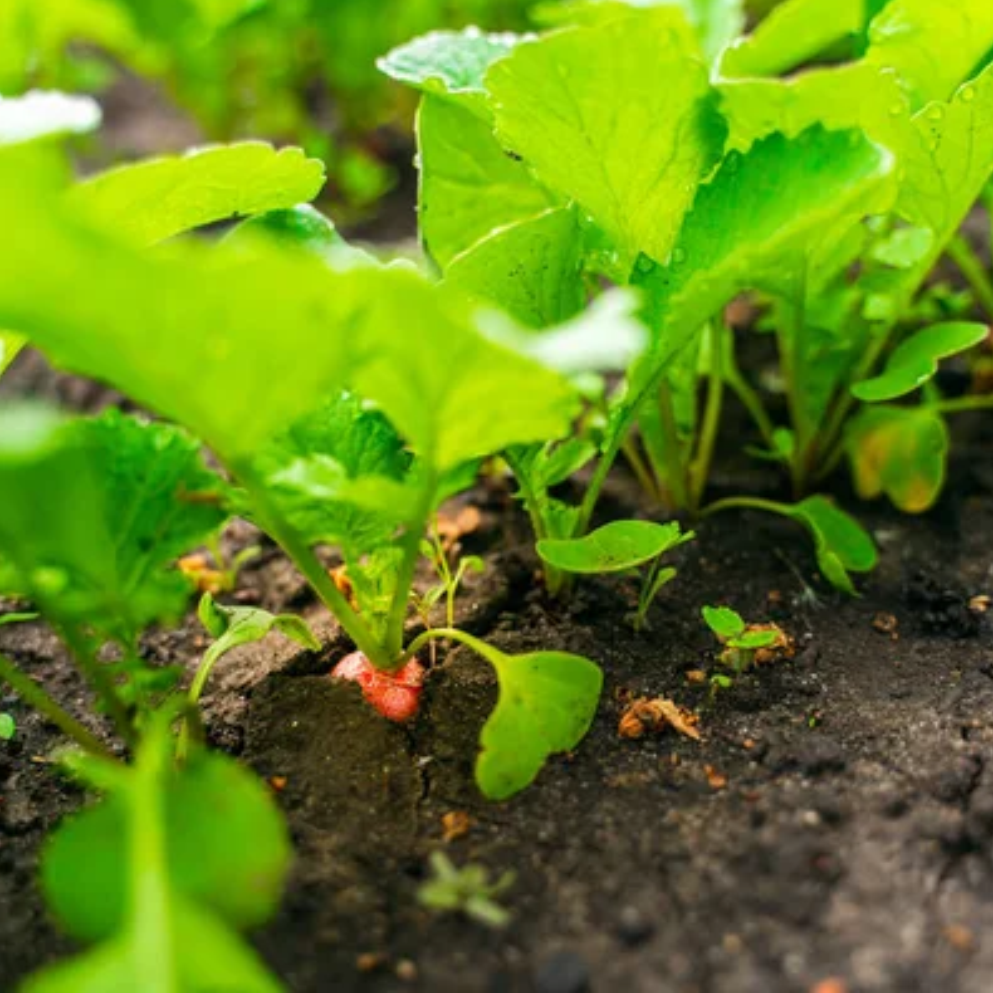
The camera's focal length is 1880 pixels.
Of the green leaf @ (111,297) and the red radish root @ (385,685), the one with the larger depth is the red radish root.
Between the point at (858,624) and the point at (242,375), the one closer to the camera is the point at (242,375).
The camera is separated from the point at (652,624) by 0.46m.
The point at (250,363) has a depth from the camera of 0.34m.
